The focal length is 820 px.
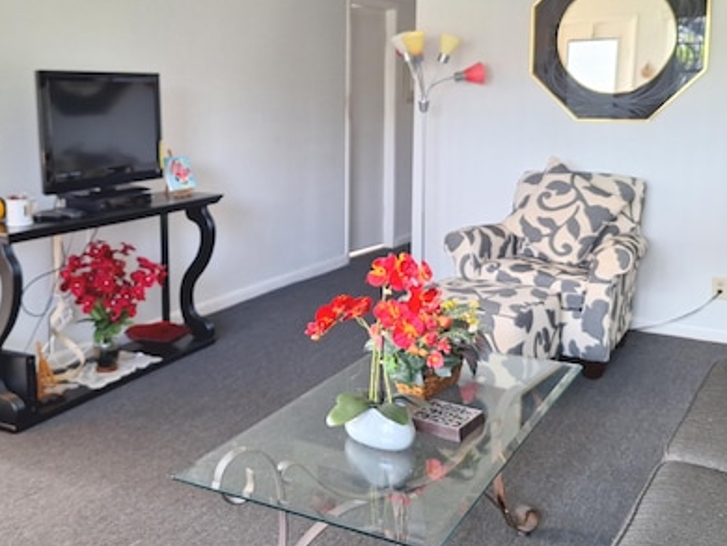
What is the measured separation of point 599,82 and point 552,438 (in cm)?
220

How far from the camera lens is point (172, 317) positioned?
452cm

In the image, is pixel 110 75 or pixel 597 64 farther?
pixel 597 64

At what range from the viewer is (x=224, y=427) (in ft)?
10.5

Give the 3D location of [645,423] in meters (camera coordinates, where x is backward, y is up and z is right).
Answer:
(-3.31, -0.58, 1.10)

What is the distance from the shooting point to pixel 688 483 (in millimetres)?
1869

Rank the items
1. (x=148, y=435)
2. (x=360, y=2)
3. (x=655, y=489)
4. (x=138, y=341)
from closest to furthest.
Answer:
(x=655, y=489)
(x=148, y=435)
(x=138, y=341)
(x=360, y=2)

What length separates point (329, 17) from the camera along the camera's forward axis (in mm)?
5657

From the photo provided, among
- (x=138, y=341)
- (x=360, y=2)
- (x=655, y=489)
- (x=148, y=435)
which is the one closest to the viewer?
(x=655, y=489)

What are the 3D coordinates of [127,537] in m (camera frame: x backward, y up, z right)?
(-2.41, -0.76, -0.69)

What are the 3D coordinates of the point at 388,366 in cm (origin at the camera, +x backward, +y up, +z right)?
(-205, -23, 6)

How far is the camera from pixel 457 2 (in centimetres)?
475

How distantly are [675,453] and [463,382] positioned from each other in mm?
627

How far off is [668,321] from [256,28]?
2925mm

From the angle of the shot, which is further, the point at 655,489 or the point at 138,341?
the point at 138,341

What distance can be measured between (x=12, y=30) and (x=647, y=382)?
3195 mm

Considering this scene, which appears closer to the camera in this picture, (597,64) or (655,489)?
(655,489)

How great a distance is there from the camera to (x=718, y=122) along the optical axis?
14.0 feet

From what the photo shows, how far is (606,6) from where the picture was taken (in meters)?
4.38

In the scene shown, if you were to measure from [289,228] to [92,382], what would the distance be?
7.38ft

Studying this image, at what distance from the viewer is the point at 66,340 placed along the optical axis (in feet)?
11.4

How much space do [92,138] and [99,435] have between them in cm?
128

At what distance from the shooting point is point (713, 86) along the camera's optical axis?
423cm
